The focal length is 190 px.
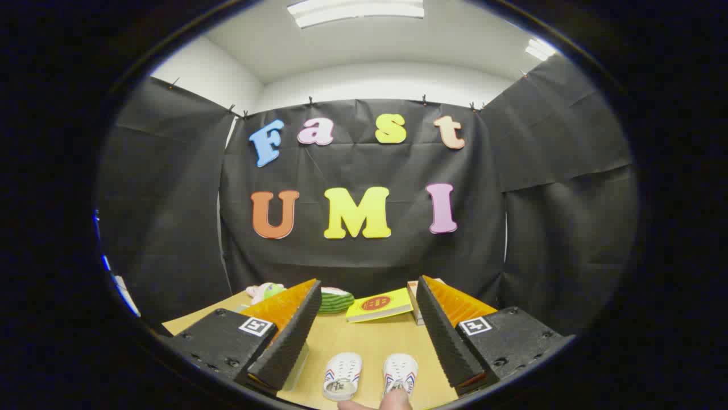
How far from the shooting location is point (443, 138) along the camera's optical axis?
1.11 meters

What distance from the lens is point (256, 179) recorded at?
43.80 inches

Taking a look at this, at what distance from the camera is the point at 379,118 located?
3.797 ft

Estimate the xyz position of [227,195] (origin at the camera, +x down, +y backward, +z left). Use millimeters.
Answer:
(-140, -1036, 1012)

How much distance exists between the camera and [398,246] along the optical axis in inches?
39.73

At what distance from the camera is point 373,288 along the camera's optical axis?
96.5 cm

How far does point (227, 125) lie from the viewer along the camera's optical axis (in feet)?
3.58

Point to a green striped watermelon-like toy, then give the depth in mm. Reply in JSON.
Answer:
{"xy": [335, 300], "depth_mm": 700}

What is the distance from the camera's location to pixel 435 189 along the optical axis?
1064mm

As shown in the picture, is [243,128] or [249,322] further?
[243,128]

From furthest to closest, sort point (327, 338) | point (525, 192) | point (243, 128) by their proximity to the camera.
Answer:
point (243, 128) > point (525, 192) > point (327, 338)

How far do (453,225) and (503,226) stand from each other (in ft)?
1.24

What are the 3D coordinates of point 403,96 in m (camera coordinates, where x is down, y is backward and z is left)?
(-1.160, -1.318, -0.293)

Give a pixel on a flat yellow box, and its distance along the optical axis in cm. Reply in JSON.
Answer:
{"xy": [380, 304], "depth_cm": 68.5}

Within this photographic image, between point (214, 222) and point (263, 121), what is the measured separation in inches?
39.58

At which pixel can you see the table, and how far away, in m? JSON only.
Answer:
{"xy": [369, 341], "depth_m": 0.502}

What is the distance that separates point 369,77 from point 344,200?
1.63m

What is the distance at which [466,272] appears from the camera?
0.98 metres

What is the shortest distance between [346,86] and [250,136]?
3.709 ft

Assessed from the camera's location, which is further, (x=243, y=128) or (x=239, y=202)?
(x=243, y=128)
